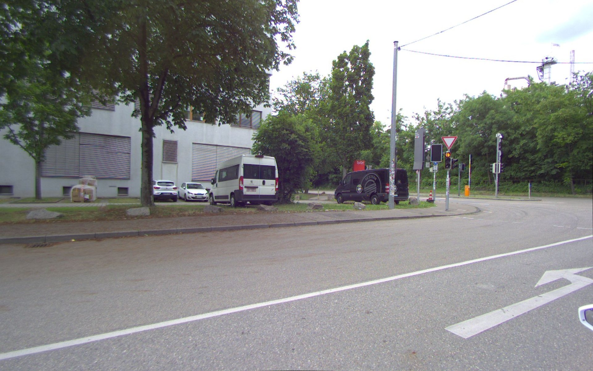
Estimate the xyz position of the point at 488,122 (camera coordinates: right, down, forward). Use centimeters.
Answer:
(2343, -769, 3759)

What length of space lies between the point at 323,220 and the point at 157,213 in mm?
6161

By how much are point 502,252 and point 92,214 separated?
1222 cm

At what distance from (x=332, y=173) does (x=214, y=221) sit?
2170 inches

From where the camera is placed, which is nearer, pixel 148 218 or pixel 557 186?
pixel 148 218

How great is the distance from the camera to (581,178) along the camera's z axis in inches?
1305

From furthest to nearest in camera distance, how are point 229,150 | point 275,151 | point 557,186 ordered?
1. point 557,186
2. point 229,150
3. point 275,151

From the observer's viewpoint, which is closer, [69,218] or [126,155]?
[69,218]

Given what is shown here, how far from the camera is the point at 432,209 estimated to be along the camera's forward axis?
1640cm

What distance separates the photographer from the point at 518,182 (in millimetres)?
37256

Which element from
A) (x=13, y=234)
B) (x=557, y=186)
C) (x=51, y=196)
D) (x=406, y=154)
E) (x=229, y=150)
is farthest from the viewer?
(x=406, y=154)

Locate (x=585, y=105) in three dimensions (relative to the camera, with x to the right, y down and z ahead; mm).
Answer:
(28029, -7730, 29726)

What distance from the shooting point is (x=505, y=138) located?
136 feet

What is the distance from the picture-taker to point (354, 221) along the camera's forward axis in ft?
39.0

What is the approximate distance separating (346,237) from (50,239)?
7.42 meters

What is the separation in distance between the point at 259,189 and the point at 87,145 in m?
18.0

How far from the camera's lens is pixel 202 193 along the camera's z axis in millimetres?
24226

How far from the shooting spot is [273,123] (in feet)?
56.6

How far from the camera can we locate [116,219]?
32.6 ft

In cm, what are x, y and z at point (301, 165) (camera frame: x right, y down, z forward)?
(18, -128, 1797)

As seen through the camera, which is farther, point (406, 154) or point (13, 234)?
point (406, 154)

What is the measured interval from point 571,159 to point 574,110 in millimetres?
5698

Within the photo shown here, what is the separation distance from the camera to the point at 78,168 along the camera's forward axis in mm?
23867
